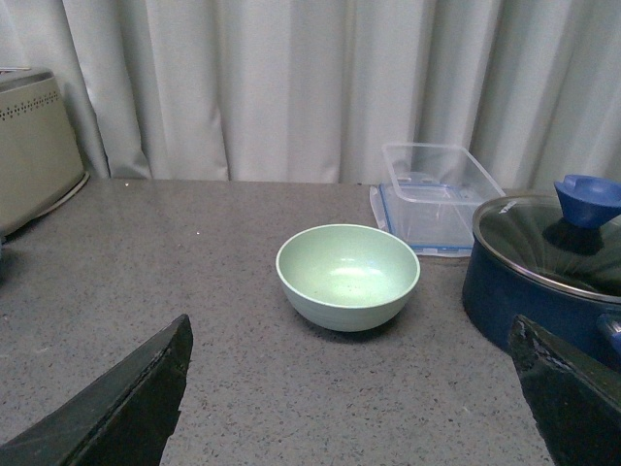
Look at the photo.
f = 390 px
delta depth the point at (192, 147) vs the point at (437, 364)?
12.5 inches
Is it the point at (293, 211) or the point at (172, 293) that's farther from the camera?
the point at (293, 211)
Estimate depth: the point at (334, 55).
23.2 inches
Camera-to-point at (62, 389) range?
12.5 inches
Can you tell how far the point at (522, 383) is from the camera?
3.7 inches
